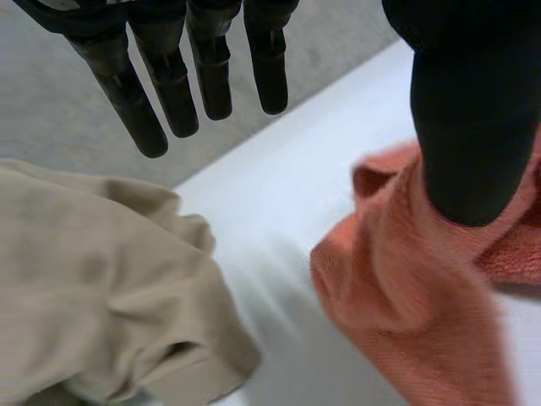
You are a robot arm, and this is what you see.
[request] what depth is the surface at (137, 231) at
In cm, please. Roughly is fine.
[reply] 26
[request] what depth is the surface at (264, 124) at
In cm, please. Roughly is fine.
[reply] 73
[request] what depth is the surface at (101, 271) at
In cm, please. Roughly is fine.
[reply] 25
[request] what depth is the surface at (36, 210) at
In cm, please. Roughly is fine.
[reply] 24
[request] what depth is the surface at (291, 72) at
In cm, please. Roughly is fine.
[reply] 72
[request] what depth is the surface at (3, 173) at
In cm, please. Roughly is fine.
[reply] 23
